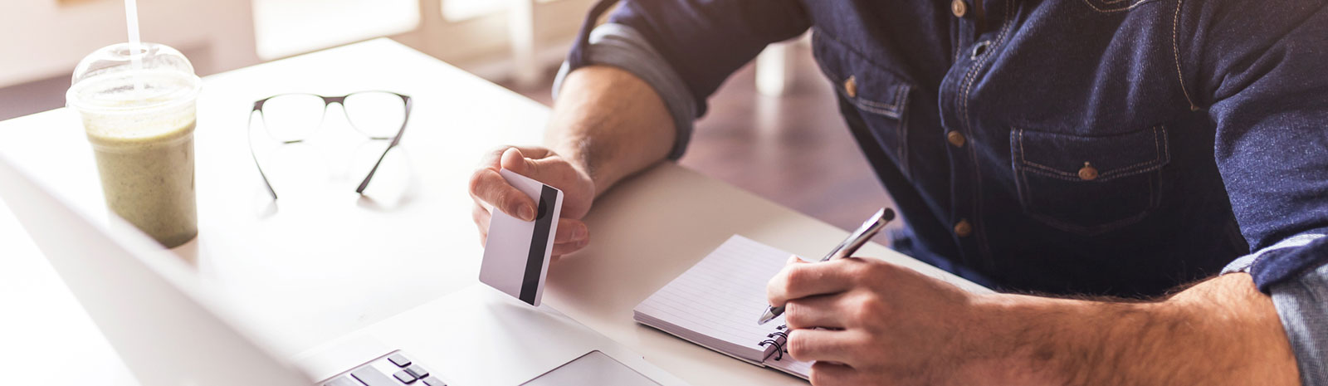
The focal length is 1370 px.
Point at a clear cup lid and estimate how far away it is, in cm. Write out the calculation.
Location: (132, 79)
Edges: (70, 84), (197, 75)
Apparent span = sqrt((197 - 70)^2 + (84 - 75)^2) = 127 px
Actual span ≈ 9.2 cm
Distance from the camera = focal length * actual span / apparent span = 1370 * 9.2 / 127 = 99.2 cm
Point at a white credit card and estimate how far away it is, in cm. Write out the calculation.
Location: (522, 243)
Edges: (510, 293), (537, 181)
Apparent span = sqrt((537 - 510)^2 + (293 - 181)^2) = 115 px
Actual span ≈ 8.0 cm
Distance from the camera = focal length * actual span / apparent span = 1370 * 8.0 / 115 = 95.3 cm
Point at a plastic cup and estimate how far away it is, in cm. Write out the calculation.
Location: (143, 135)
Edges: (121, 46), (169, 247)
Apparent span = sqrt((169 - 121)^2 + (247 - 46)^2) = 207 px
Actual span ≈ 15.1 cm
Distance from the camera = focal length * actual span / apparent span = 1370 * 15.1 / 207 = 99.9 cm
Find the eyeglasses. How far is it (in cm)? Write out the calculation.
Location: (314, 110)
Edges: (250, 125), (409, 115)
Apparent span = sqrt((409 - 250)^2 + (125 - 115)^2) = 159 px
Actual span ≈ 15.1 cm
Distance from the camera = focal length * actual span / apparent span = 1370 * 15.1 / 159 = 130.1 cm
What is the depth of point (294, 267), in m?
1.009
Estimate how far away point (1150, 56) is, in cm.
103.5
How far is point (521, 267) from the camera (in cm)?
95.0
